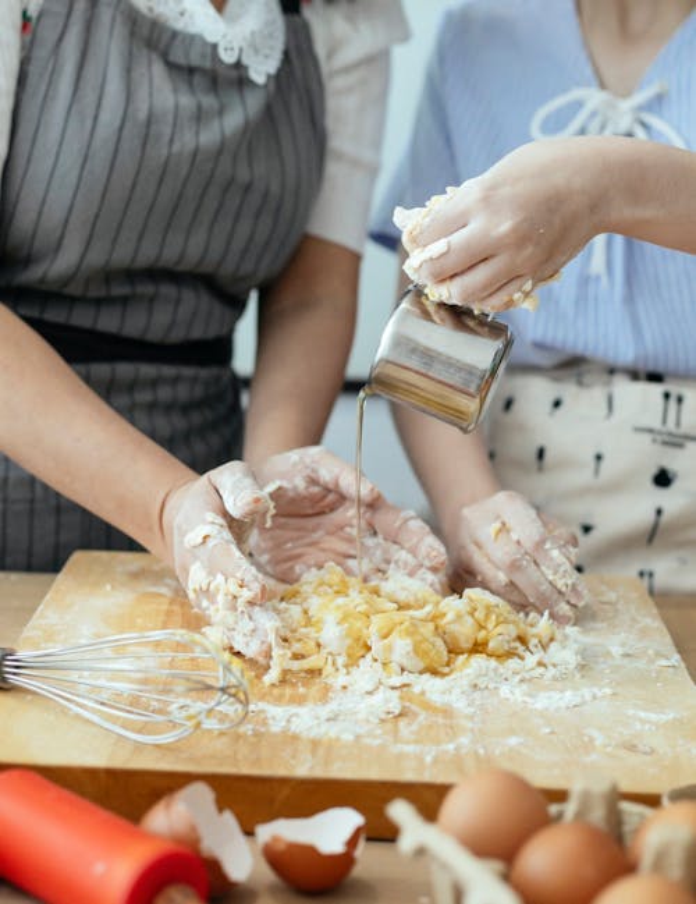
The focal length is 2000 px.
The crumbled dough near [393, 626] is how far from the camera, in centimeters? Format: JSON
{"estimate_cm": 125.7}
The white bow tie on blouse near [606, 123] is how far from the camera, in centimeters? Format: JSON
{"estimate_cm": 152.3}
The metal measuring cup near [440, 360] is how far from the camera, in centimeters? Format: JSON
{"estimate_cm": 119.1}
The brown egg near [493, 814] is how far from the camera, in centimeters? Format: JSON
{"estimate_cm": 91.4}
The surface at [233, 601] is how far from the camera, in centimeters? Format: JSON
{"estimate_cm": 125.4}
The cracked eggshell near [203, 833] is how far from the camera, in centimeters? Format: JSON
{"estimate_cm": 95.9}
